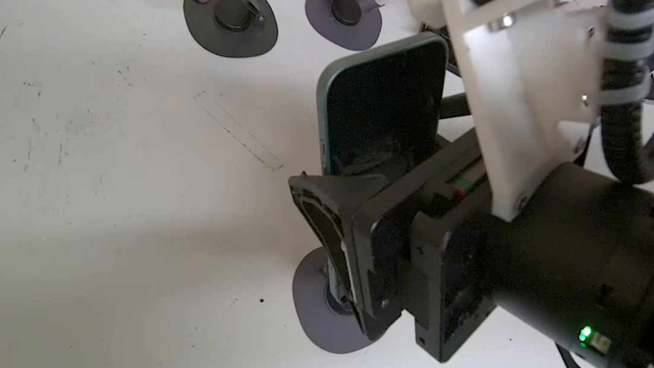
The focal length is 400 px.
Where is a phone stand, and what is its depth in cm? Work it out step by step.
Location: (316, 321)
Edge pixels: (297, 267), (352, 352)
Size in the image = sqrt((352 - 297)**2 + (352 - 267)**2) = 101 px
True size ~ 7.5 cm
Depth = focal length * true size / size in the image = 400 * 7.5 / 101 = 29.7 cm
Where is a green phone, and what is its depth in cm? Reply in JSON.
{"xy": [379, 111], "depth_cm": 18.5}
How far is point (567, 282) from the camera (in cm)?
12.0
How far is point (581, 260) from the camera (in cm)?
11.8
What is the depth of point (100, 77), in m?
0.317
